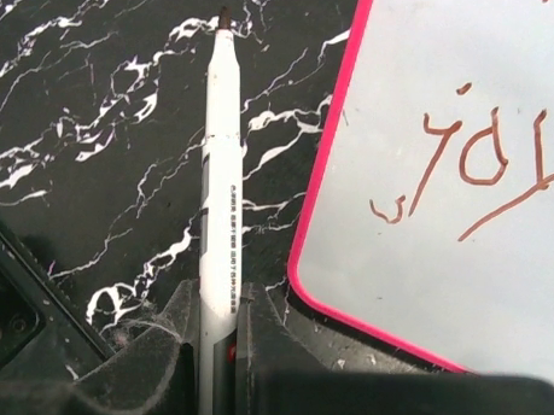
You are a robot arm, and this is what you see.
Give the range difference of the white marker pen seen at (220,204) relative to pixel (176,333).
I'd say 2.9 cm.
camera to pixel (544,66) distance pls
About 20.9 cm.
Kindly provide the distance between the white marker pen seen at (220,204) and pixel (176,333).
Estimated: 3.9 cm.
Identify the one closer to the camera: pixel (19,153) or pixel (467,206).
The nearer one is pixel (467,206).
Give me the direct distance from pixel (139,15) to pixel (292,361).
Approximately 40.8 cm.
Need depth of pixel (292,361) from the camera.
About 8.4 cm.
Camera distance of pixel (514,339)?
26.7 cm or so.
